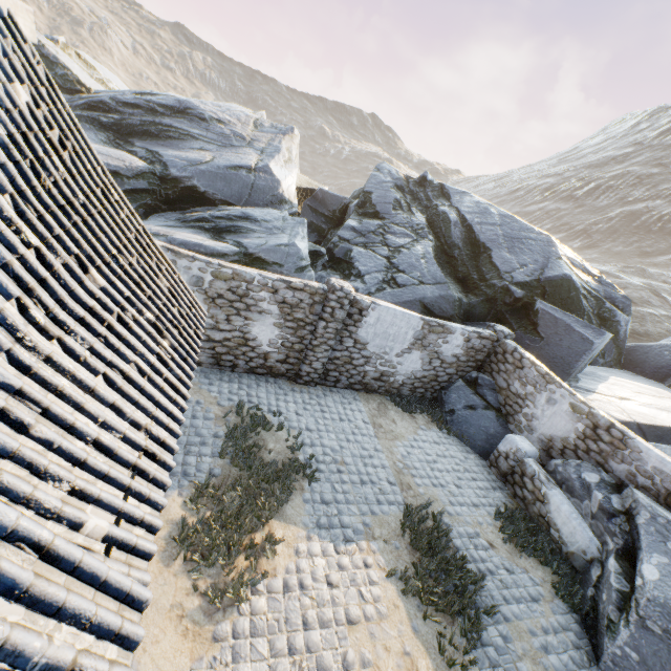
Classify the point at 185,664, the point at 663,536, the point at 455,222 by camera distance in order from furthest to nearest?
the point at 455,222 > the point at 663,536 > the point at 185,664

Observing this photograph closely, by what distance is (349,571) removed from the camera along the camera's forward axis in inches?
227

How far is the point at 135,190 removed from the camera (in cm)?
1368

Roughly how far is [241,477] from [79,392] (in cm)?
448

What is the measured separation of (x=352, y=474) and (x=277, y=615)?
323cm

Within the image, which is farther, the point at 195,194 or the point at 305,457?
the point at 195,194

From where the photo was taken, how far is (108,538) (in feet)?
7.06

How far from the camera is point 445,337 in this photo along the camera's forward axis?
1057 cm

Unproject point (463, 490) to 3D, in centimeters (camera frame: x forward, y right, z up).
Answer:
(856, 328, -395)

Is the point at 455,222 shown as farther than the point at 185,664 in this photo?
Yes

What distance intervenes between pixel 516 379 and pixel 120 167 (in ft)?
52.8

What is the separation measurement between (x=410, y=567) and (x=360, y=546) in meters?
1.01

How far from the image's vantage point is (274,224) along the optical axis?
540 inches

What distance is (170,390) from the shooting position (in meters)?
3.50

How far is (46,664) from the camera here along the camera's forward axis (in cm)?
144

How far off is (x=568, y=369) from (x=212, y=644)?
12.6 m

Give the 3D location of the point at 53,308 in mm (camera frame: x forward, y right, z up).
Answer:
(2611, -2191, 208)

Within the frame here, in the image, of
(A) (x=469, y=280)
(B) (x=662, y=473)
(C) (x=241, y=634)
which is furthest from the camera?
(A) (x=469, y=280)

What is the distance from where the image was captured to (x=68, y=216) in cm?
326

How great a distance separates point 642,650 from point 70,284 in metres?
9.69

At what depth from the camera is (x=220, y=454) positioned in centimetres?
669

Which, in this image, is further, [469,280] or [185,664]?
[469,280]

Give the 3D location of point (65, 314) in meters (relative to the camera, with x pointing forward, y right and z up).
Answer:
(2.77, -2.23, 0.18)
